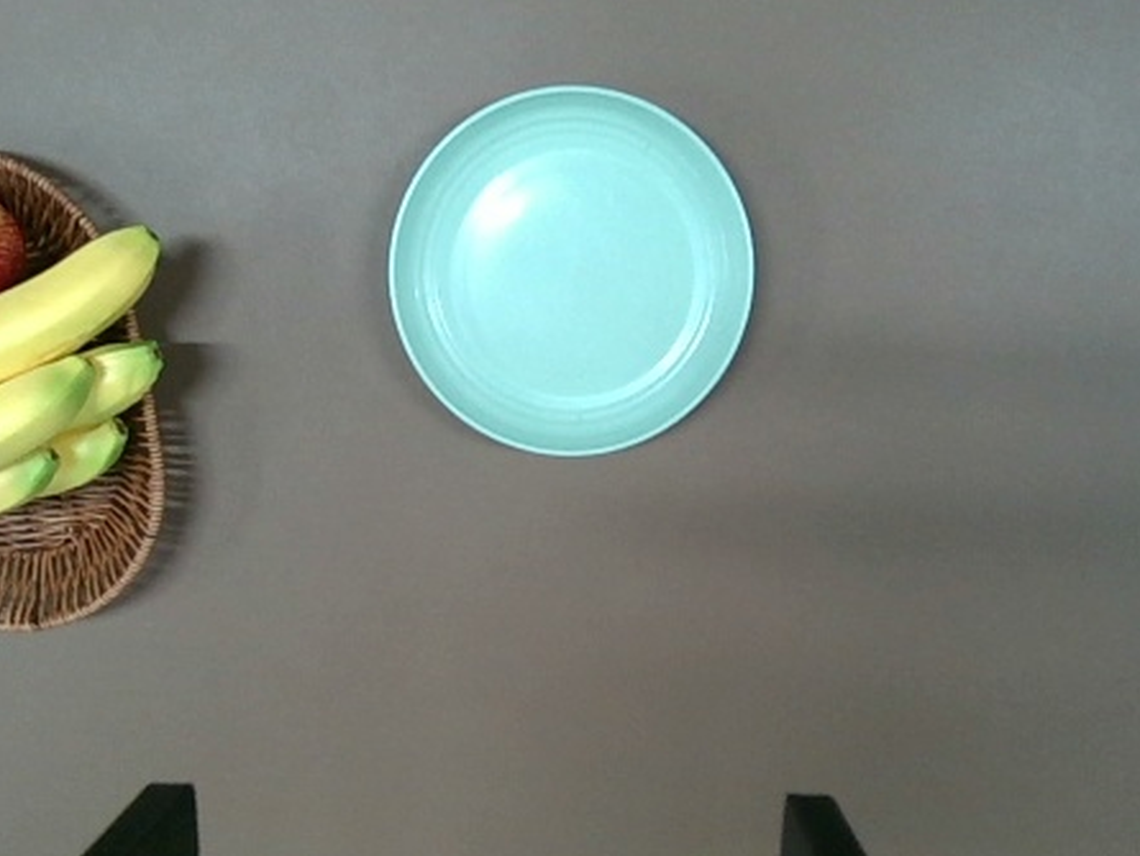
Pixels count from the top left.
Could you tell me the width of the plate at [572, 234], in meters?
My estimate is 0.197 m.

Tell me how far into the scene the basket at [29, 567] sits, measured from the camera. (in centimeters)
Its depth is about 60.2 cm.

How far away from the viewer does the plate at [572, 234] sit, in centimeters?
That's 55.5 cm.

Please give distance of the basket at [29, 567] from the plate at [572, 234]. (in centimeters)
Somewhere around 38.4 cm.

